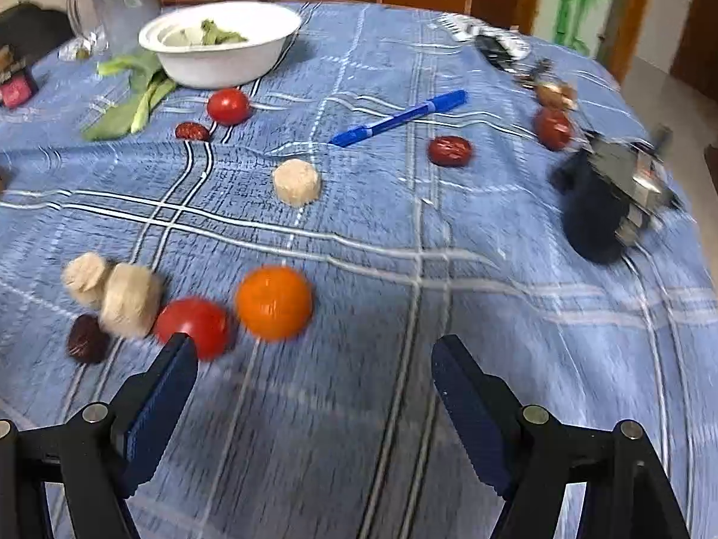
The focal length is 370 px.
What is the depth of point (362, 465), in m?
0.13
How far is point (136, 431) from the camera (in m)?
0.07
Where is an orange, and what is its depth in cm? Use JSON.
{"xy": [274, 297], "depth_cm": 15.0}
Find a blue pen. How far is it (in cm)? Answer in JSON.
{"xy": [443, 102], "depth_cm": 26.9}
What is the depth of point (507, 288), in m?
0.16
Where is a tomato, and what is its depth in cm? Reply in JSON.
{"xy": [194, 316], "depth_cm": 14.5}
